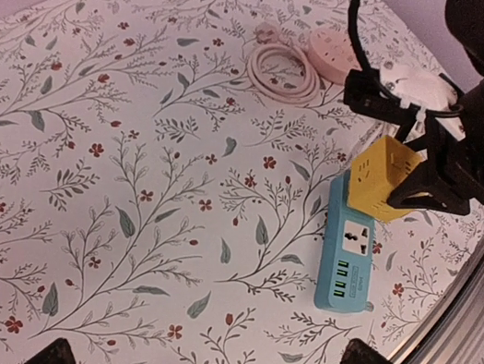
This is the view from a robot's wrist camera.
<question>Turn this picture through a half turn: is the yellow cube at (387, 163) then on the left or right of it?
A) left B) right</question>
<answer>A</answer>
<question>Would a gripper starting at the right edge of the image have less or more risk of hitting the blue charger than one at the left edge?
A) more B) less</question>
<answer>A</answer>
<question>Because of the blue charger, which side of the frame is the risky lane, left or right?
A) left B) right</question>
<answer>B</answer>
